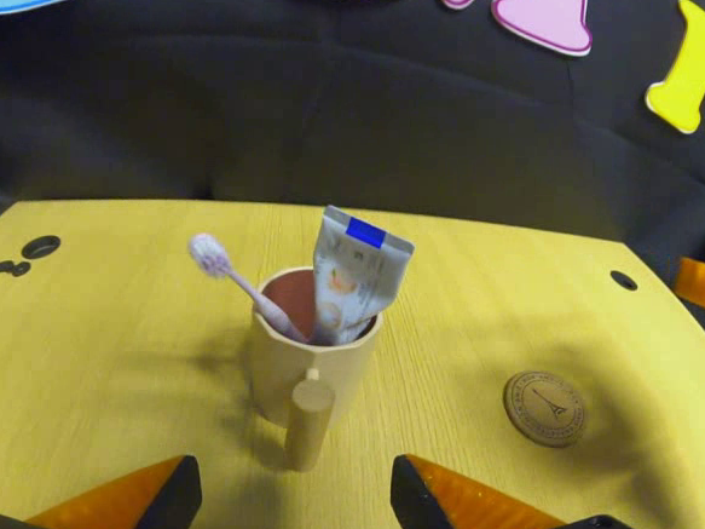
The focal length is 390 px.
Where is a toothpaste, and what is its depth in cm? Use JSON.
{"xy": [358, 254], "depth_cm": 17.9}
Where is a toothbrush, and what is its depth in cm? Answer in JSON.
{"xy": [208, 251], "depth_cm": 15.7}
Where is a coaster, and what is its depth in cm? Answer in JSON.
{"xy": [547, 412], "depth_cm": 27.0}
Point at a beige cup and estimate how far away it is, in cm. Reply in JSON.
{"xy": [294, 396], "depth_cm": 16.6}
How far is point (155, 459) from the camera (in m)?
0.222
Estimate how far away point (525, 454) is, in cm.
23.9
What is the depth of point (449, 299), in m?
0.385
